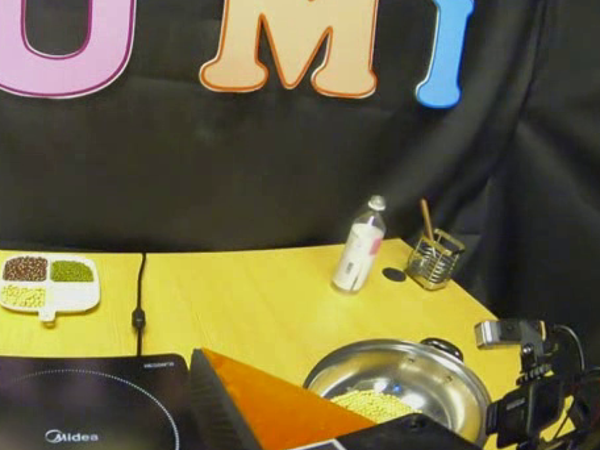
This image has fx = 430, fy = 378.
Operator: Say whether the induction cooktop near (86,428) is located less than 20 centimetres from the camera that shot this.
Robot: Nope
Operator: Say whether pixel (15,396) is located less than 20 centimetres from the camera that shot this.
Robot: Nope
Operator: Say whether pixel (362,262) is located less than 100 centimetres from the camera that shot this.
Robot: Yep
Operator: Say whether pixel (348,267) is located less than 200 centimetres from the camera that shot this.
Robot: Yep
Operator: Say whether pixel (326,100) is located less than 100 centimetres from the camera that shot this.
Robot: Yep
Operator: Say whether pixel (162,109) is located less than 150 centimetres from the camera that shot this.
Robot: Yep
